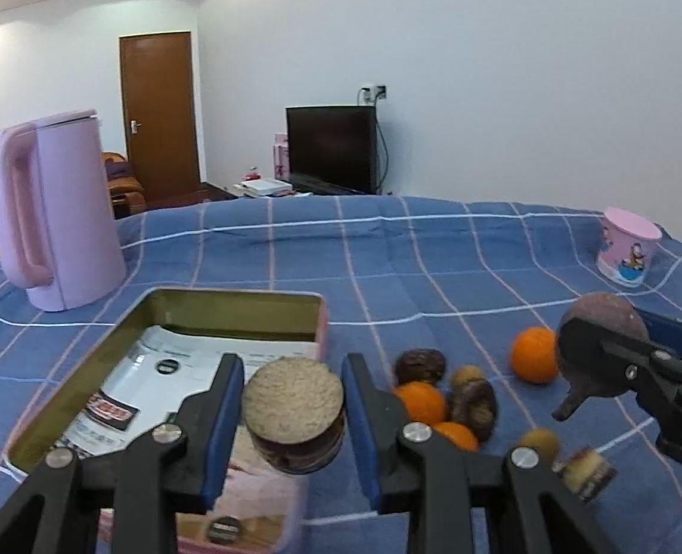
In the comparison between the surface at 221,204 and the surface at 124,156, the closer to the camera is the surface at 221,204.
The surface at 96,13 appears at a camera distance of 2.57 meters.
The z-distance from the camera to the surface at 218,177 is 3.81 meters.
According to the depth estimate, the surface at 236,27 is 2.63 meters from the camera.
